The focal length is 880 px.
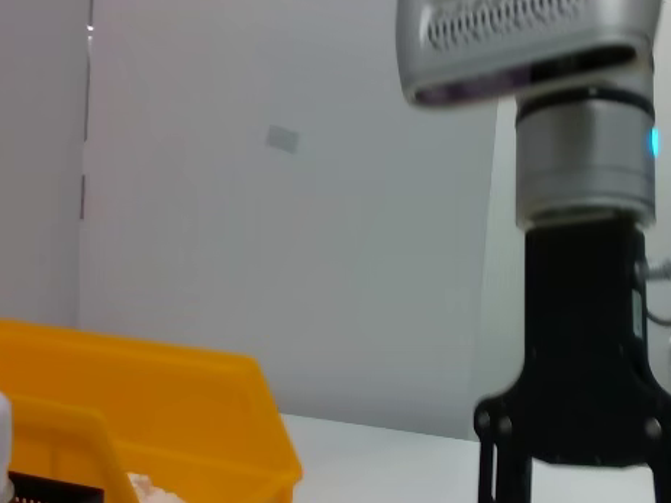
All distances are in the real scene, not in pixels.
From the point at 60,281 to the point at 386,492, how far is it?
0.397 m

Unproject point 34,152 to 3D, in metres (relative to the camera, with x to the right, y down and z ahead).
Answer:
(-0.262, -0.086, 0.791)

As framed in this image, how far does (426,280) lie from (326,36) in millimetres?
246

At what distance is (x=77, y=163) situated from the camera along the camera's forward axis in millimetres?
870

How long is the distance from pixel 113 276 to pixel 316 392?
231mm

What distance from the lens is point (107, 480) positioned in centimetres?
36.9

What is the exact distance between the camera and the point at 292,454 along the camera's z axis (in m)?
0.485

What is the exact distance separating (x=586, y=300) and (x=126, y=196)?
0.626m

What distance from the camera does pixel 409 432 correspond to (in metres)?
0.796

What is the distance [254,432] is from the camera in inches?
19.21

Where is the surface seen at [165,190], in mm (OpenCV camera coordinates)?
(-164, -59, 868)

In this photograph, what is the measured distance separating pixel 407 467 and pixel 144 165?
39.2 centimetres

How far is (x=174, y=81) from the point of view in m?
0.859

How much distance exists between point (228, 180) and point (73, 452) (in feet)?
1.650

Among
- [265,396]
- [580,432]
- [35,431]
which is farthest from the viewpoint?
[265,396]

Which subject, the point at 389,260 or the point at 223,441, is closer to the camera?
the point at 223,441

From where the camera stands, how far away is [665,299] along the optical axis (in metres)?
2.376

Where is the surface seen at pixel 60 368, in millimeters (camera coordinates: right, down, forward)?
(-162, 70, 532)

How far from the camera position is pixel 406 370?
83.6cm

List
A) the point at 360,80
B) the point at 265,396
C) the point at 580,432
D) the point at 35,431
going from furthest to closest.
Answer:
the point at 360,80
the point at 265,396
the point at 35,431
the point at 580,432

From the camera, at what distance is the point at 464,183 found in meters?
0.819

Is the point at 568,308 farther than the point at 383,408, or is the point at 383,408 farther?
the point at 383,408
